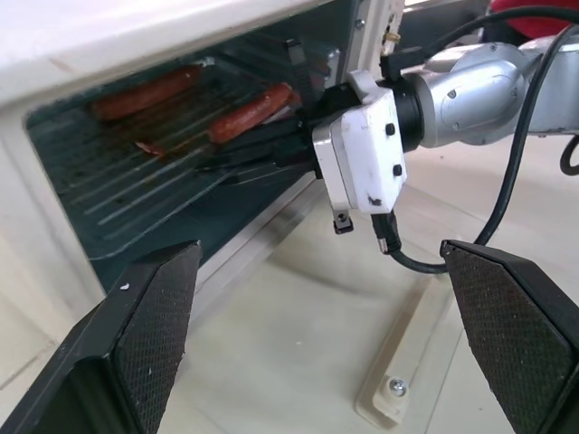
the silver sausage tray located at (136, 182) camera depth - 24 centimetres.
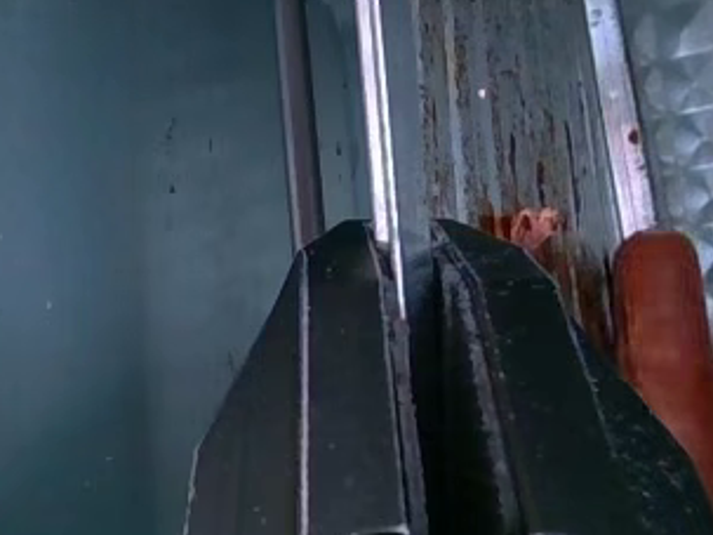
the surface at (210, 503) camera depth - 6 centimetres.
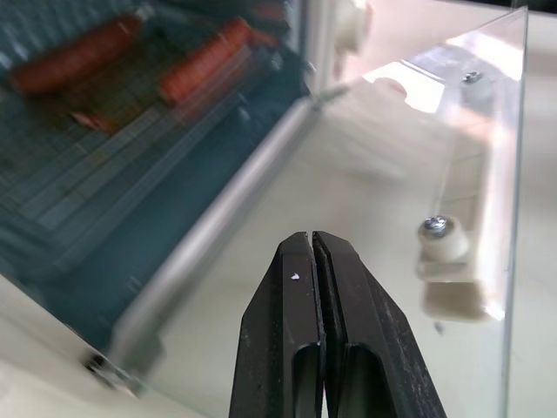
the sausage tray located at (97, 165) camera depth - 20 centimetres.
